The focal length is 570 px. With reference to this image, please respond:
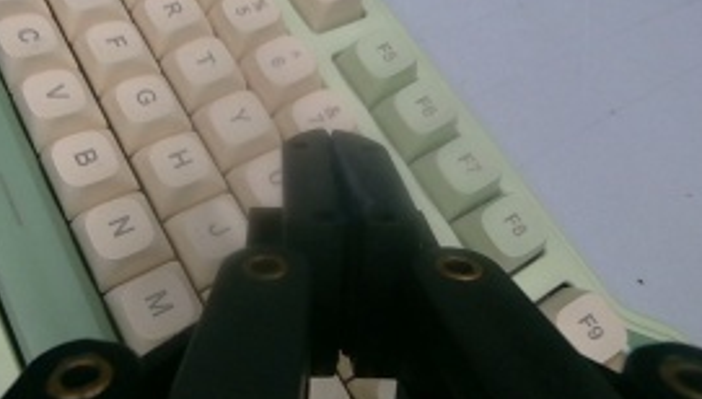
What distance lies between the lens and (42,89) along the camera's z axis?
0.125 metres

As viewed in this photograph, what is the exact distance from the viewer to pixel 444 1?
0.774 ft

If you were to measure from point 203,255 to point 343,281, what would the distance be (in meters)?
0.050

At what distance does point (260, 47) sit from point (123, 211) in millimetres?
57

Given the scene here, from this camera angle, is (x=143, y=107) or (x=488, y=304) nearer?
(x=488, y=304)

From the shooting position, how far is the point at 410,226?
84mm

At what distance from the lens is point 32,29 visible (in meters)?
0.130

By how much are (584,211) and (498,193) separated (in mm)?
74

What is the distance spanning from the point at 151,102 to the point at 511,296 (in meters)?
0.098

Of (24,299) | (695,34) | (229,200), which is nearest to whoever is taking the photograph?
(24,299)

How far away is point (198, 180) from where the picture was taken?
0.129 m

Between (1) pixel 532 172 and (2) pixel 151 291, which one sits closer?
(2) pixel 151 291

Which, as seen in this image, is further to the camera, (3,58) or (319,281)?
(3,58)

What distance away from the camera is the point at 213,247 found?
0.406ft

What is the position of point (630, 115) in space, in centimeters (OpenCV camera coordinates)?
(11.3, -3.5, 24.3)

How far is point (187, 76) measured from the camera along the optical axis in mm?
140

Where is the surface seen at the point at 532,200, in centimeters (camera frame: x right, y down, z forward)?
(4.6, 0.0, 15.3)

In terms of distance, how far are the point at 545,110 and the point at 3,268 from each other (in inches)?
7.62

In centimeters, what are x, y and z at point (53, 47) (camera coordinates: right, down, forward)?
(-7.4, -3.8, 13.0)

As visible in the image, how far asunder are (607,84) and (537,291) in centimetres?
13.5

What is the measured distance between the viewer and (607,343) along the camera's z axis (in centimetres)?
13.9

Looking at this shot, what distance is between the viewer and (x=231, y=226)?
12.7 cm

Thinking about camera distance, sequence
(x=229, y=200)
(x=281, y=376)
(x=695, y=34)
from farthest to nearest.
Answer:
(x=695, y=34) → (x=229, y=200) → (x=281, y=376)
